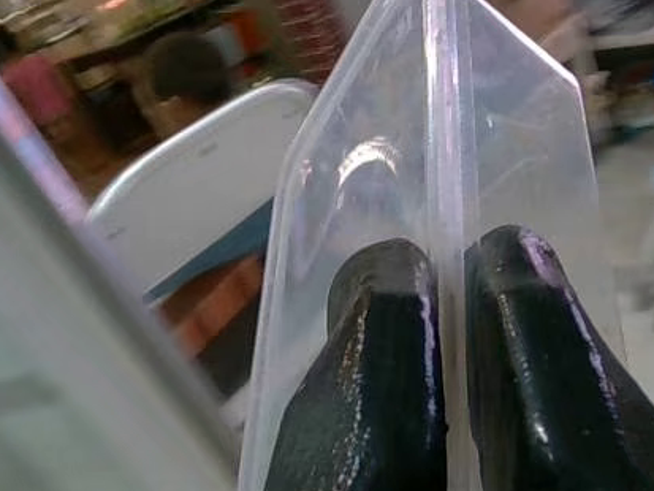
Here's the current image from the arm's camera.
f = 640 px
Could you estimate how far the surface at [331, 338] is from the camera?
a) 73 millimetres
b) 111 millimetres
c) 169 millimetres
a
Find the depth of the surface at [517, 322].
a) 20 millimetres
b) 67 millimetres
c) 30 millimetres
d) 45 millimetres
b
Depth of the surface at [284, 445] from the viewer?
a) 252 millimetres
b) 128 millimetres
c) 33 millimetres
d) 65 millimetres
d
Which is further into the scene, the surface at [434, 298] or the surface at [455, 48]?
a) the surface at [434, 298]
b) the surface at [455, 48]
b
